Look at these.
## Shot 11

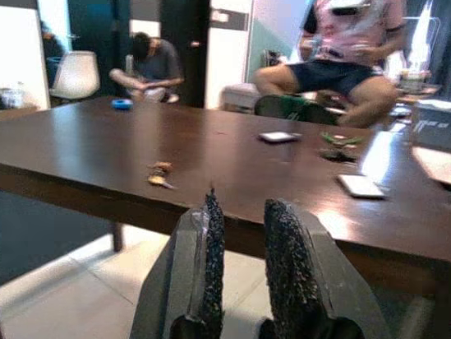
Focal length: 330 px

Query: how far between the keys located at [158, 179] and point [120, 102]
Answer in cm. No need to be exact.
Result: 59
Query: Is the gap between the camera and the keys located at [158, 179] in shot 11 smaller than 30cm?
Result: No
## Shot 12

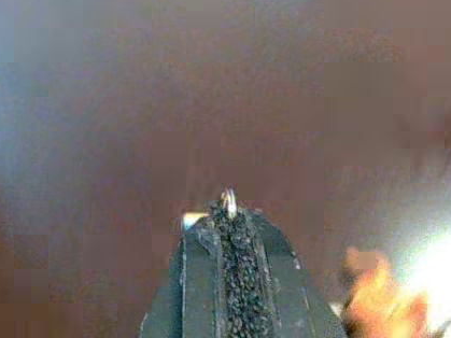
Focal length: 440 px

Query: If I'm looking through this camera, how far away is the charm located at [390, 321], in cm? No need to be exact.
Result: 12
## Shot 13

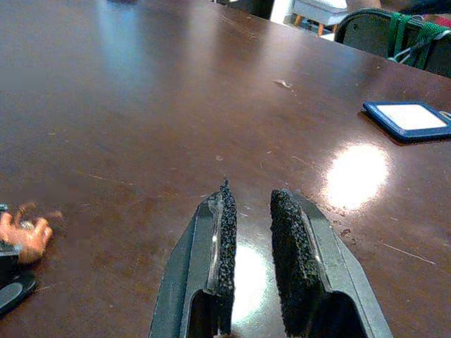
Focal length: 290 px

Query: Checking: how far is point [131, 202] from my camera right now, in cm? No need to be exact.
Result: 17
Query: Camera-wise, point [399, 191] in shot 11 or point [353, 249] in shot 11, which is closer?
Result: point [353, 249] in shot 11
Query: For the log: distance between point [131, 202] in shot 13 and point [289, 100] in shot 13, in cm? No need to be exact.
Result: 23
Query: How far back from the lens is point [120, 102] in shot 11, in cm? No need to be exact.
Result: 103
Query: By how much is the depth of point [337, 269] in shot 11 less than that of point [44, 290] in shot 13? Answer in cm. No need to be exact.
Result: 5
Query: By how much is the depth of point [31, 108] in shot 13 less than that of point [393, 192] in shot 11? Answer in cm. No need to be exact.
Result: 32
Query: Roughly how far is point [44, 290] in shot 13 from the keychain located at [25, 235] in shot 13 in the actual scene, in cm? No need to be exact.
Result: 3
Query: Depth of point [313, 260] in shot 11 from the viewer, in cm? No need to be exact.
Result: 8
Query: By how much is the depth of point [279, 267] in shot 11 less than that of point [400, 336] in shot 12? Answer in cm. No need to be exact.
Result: 3
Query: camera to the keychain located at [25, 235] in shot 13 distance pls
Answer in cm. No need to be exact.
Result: 13
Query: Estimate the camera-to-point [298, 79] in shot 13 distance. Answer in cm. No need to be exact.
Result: 39
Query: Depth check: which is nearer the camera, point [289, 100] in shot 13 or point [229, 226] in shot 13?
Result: point [229, 226] in shot 13
